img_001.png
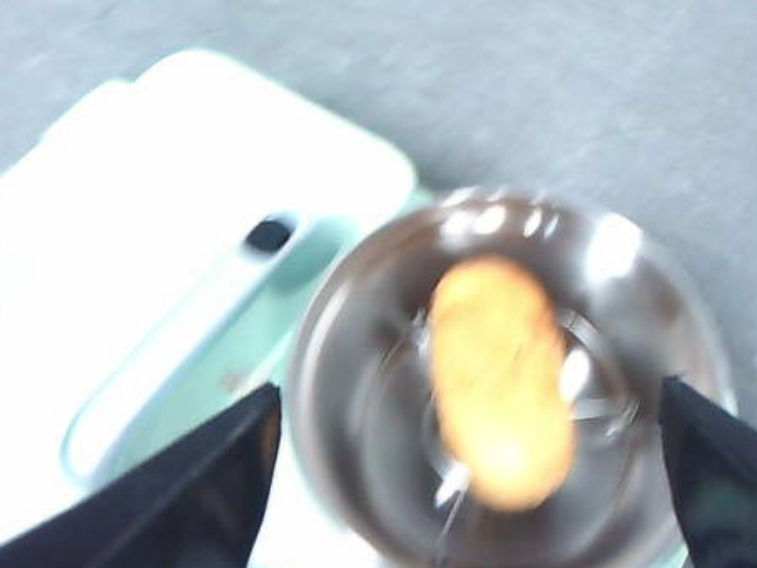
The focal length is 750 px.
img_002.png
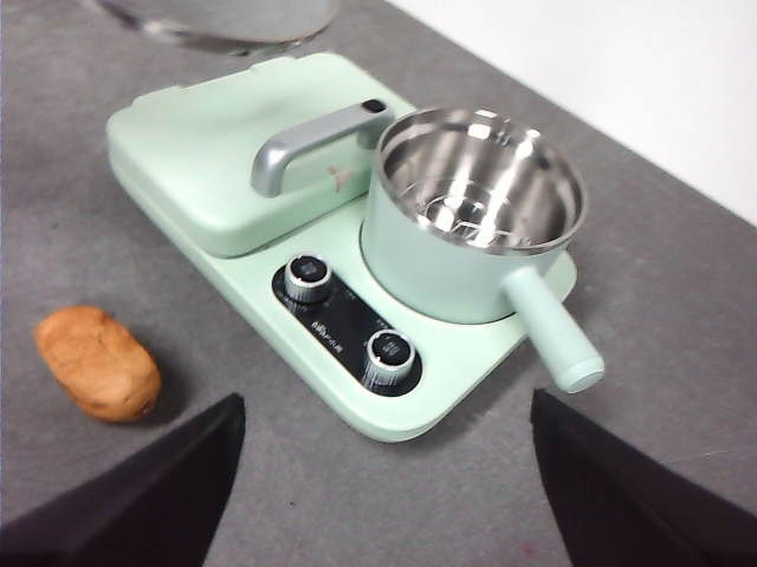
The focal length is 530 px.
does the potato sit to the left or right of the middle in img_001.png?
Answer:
right
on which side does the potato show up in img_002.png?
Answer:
left
